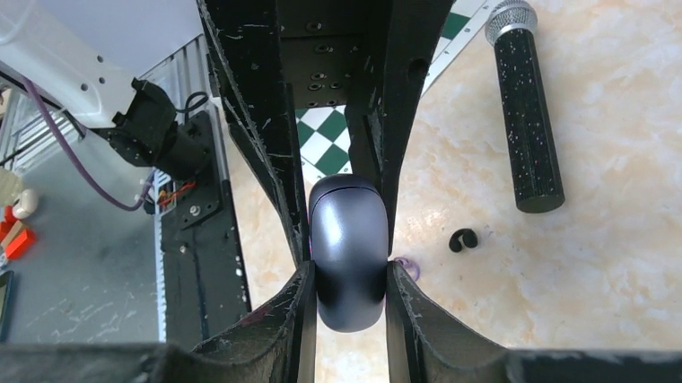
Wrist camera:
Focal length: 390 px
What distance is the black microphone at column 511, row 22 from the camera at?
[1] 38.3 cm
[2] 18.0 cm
1
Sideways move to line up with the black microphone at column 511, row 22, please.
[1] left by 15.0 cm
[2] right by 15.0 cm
2
